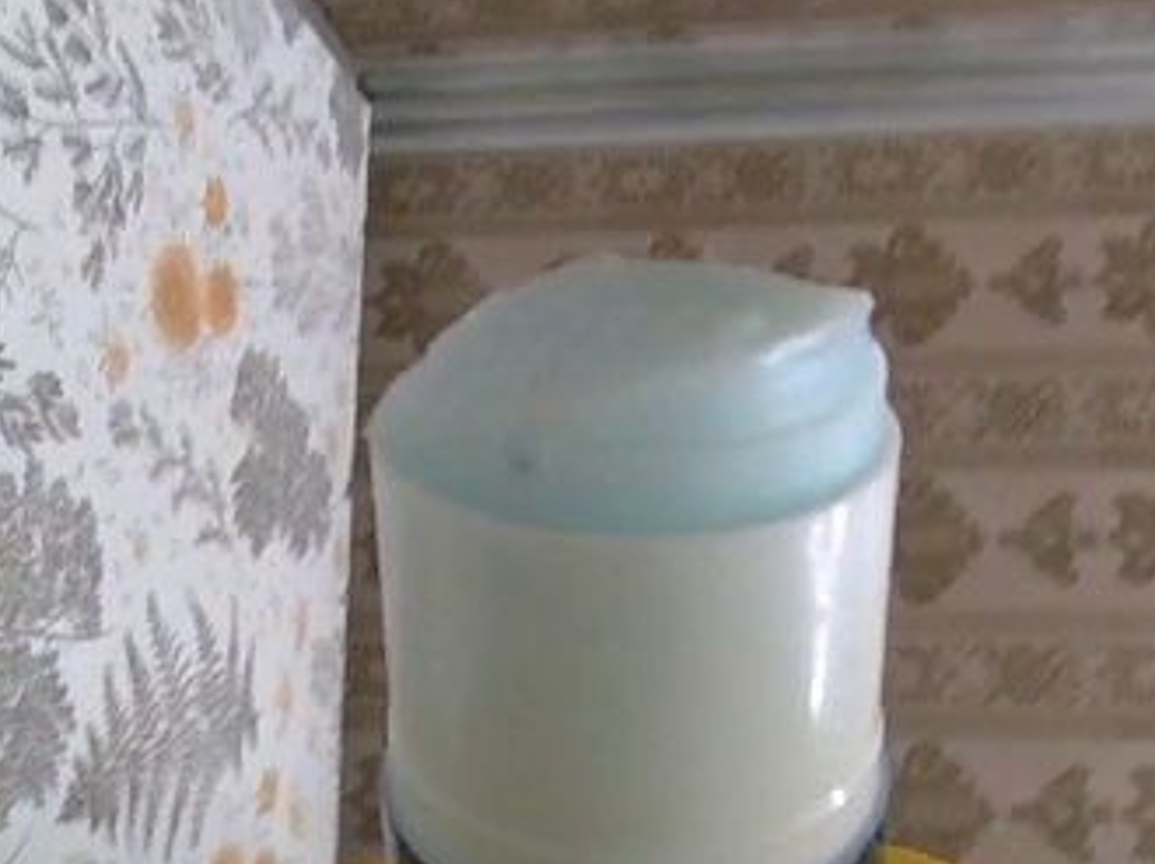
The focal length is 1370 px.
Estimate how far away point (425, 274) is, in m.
0.801
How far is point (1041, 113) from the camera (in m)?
0.765
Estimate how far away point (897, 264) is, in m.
0.763
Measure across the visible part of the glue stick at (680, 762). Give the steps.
True size ≈ 2.3 cm
Opposite edges: (386, 762), (883, 762)
Apparent size = 883 - 386 = 497 px
